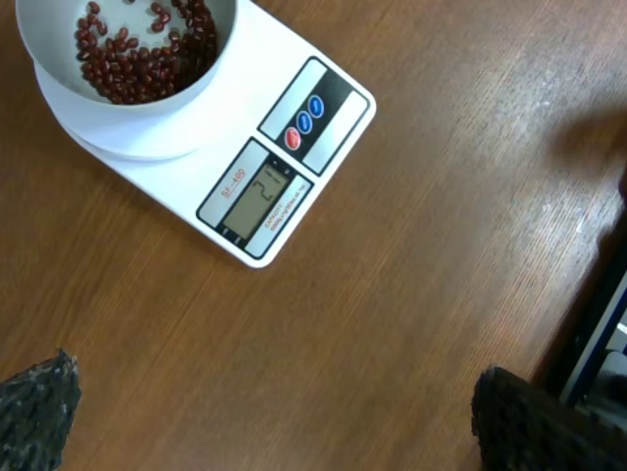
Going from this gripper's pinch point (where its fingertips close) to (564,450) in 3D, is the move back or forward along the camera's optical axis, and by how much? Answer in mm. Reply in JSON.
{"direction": "back", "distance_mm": 22}

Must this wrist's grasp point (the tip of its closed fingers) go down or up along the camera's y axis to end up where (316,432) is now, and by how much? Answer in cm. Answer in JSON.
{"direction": "down", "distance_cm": 11.0}

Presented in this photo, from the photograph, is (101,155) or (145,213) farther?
(145,213)

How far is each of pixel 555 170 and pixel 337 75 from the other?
19.0 centimetres

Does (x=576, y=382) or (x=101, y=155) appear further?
(x=576, y=382)

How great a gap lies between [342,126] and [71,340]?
24.7cm

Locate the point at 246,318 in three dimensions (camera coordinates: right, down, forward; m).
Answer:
(-0.050, 0.060, 0.307)

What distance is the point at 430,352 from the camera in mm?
325

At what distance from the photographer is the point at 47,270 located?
0.948 ft

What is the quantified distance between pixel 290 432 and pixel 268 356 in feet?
0.19

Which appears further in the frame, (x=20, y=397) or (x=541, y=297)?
(x=541, y=297)

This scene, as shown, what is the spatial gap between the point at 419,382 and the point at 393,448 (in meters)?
0.05

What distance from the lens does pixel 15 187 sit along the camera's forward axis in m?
0.29

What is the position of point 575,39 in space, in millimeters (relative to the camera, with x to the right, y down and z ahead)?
(211, -158, 357)

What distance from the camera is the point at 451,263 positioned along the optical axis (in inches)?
13.03

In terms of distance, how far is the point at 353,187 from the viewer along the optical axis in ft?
1.06

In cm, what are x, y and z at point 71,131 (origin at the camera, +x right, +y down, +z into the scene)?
(-15.9, -6.8, 26.6)

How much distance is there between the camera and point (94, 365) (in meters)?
0.29

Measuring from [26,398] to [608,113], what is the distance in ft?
1.39

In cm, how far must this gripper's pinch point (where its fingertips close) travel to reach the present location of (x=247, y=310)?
21.7

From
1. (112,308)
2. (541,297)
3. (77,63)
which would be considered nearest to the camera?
(77,63)

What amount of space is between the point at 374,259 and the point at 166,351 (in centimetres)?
16.6

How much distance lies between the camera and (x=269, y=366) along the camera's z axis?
0.31 m

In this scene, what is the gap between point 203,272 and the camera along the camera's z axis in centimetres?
30.4

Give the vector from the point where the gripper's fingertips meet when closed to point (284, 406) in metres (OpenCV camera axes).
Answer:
(-0.014, 0.090, 0.212)

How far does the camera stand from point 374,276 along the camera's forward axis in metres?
0.32

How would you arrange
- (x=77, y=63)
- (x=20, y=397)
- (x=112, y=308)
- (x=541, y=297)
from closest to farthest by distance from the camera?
(x=20, y=397), (x=77, y=63), (x=112, y=308), (x=541, y=297)
